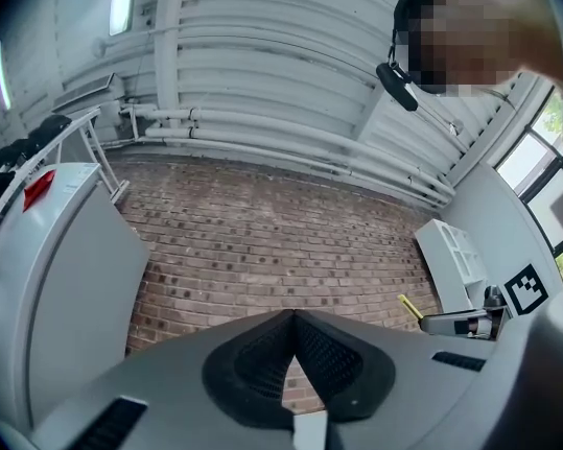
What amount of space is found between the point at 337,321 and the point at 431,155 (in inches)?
111.06

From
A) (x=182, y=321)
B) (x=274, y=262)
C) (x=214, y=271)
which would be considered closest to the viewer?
(x=182, y=321)

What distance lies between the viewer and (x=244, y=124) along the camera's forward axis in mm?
1262

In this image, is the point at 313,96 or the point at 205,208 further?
the point at 313,96

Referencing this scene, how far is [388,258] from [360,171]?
96.0 cm

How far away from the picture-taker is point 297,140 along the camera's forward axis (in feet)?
4.663

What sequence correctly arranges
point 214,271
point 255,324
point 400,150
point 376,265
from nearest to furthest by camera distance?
1. point 255,324
2. point 214,271
3. point 376,265
4. point 400,150

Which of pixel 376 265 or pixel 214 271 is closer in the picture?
pixel 214 271

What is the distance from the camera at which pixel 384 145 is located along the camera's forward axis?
160.0 centimetres

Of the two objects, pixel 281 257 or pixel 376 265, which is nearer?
pixel 281 257

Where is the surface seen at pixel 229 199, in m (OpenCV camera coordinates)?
(-0.391, -0.188, 1.154)

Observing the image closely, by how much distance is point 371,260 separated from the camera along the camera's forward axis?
42.41 inches

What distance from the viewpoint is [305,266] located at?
94.8 cm

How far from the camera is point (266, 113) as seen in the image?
1.424 m

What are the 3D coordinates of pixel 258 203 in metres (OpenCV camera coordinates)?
(-0.176, -0.167, 1.194)

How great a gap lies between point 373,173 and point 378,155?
0.225 meters

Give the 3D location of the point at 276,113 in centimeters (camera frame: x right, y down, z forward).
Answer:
(-7.3, -114.0, 142.6)

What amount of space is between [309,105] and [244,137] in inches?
29.54

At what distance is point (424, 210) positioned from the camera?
1.850 metres

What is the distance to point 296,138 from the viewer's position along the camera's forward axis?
1405 millimetres

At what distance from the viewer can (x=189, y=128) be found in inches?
46.13

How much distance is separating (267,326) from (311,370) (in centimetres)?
4.5

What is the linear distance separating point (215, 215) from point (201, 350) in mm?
1081
